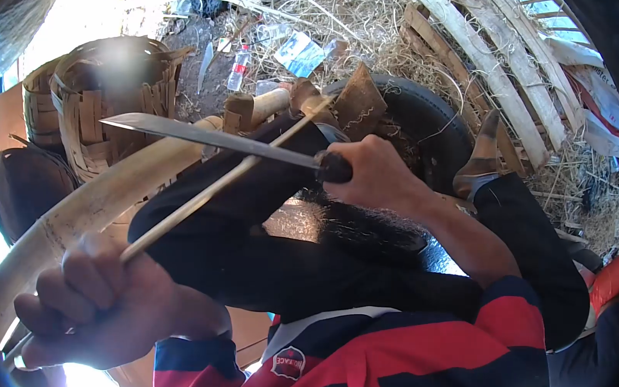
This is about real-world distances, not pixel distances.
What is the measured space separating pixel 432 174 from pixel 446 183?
57mm

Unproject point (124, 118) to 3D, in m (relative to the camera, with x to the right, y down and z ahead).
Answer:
(-0.203, -0.076, 0.189)

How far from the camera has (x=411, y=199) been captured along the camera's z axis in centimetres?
25.9

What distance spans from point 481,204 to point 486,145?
134mm

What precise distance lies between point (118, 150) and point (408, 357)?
549 mm

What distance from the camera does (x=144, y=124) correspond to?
0.199m

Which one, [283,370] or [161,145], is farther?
[161,145]

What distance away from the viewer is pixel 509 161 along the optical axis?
52.7cm

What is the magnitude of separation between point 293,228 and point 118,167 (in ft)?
1.333

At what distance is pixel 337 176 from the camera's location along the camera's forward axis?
0.882ft

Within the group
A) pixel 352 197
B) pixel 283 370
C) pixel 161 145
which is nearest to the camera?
pixel 283 370

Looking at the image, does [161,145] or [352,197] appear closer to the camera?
[352,197]

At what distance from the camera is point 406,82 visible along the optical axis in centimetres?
50.8

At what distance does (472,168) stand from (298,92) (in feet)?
1.519

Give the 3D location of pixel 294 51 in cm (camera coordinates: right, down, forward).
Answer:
(-6.1, -55.4, 80.5)

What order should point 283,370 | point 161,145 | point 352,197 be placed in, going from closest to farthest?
1. point 283,370
2. point 352,197
3. point 161,145

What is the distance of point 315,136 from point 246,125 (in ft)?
0.544

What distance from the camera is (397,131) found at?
57.7 centimetres

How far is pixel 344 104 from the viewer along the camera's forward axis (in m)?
0.519

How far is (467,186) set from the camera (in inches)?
18.55

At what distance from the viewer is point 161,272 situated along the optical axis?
0.449 ft

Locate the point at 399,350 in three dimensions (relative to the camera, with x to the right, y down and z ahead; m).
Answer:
(0.089, 0.160, 0.187)
